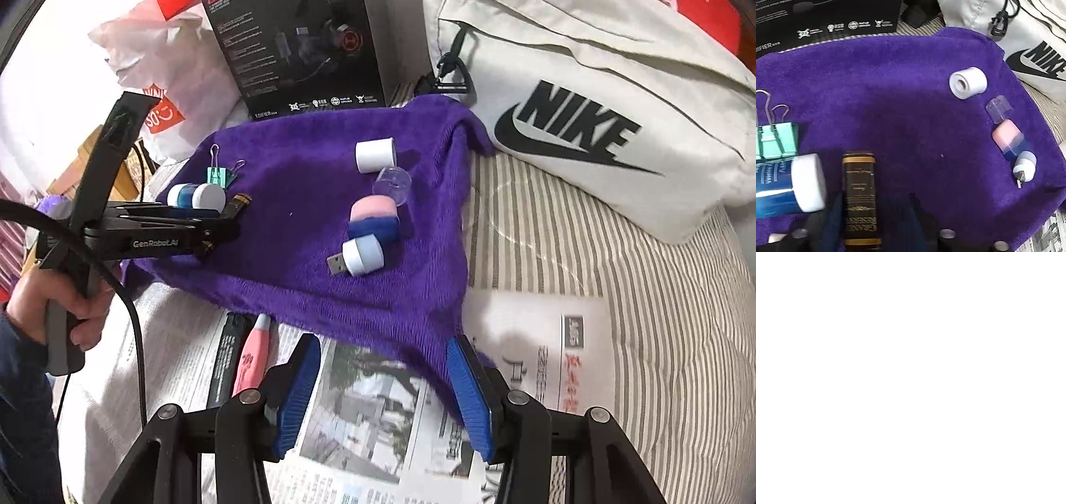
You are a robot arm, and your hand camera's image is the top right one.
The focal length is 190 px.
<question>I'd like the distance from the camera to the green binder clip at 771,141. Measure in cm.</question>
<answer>approx. 10.7 cm</answer>
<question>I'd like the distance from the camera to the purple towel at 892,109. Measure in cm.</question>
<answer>approx. 16.4 cm</answer>
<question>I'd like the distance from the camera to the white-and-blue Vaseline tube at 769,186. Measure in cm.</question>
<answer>approx. 7.5 cm</answer>
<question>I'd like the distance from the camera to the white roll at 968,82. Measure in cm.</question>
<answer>approx. 17.7 cm</answer>
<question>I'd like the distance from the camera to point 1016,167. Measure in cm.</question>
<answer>approx. 15.6 cm</answer>
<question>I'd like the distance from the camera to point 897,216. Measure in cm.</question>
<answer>approx. 11.6 cm</answer>
